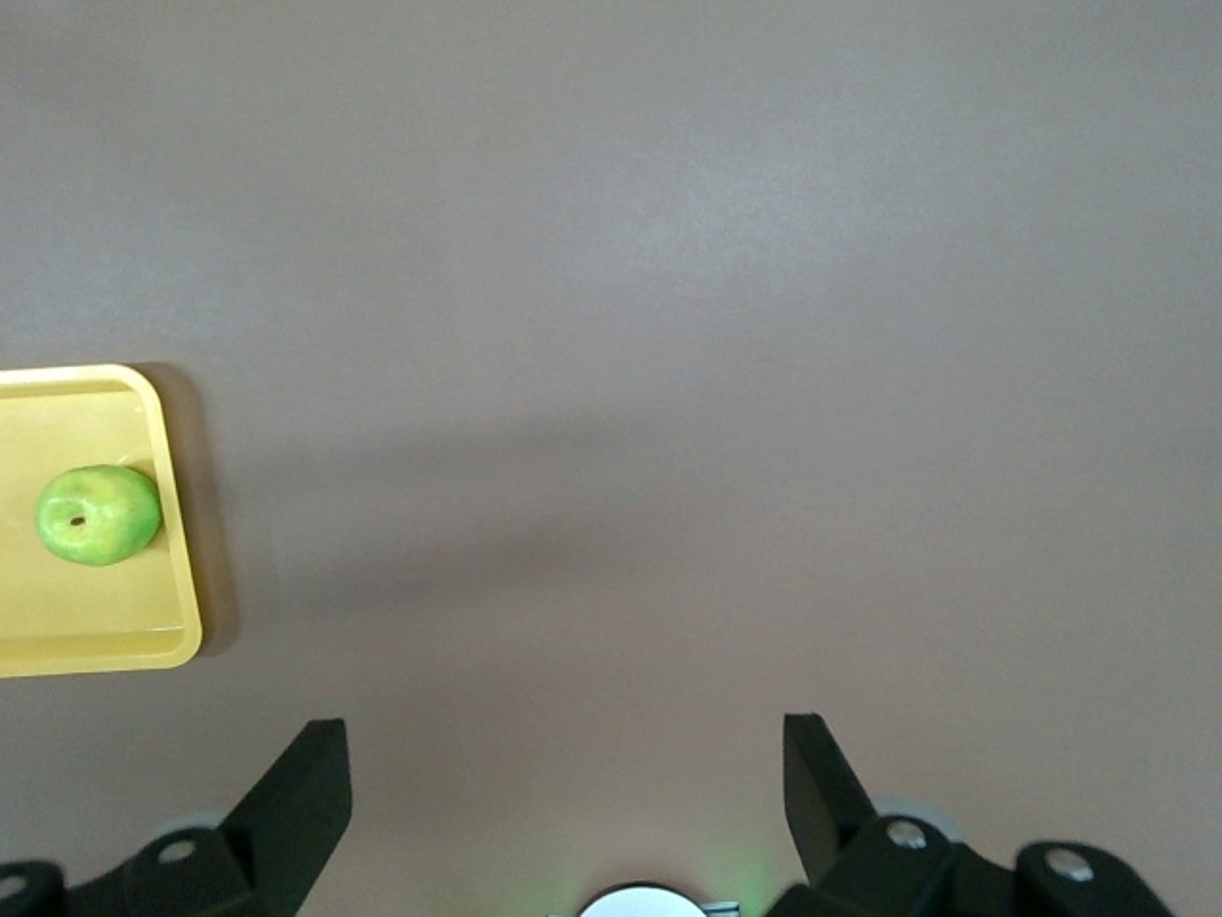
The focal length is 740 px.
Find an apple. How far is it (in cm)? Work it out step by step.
Location: (98, 514)
Endpoints: (92, 467), (104, 566)
Apparent size = sqrt((104 - 92)^2 + (566 - 467)^2) = 100 px
Physical size ≈ 7.8 cm
Distance = focal length * physical size / apparent size = 740 * 7.8 / 100 = 57.7 cm
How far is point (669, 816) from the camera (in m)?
0.69
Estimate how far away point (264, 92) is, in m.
0.57
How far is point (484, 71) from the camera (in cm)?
56.2
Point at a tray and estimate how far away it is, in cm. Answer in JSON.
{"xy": [115, 646], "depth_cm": 64.1}
